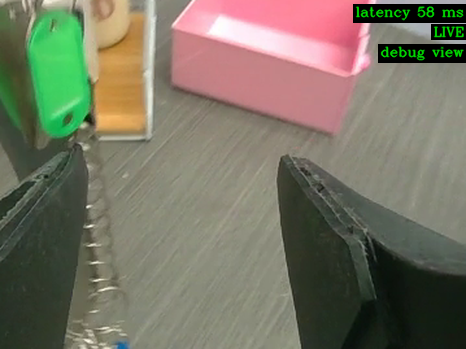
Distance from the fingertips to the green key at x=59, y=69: 59 millimetres.
